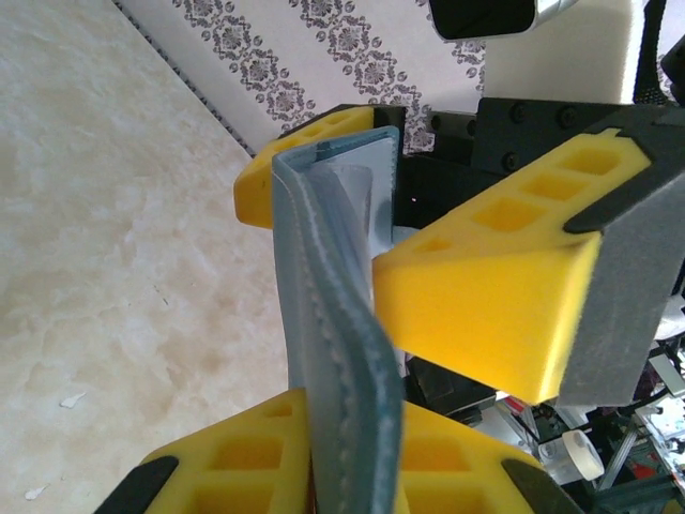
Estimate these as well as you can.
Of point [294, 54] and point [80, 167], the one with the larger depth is point [294, 54].
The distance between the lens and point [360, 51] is 24.0 inches.
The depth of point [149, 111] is 19.3 inches.
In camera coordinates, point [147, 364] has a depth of 12.3 inches.
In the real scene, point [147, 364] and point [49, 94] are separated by 10.7 inches, point to point.
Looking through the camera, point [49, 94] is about 15.1 inches away.
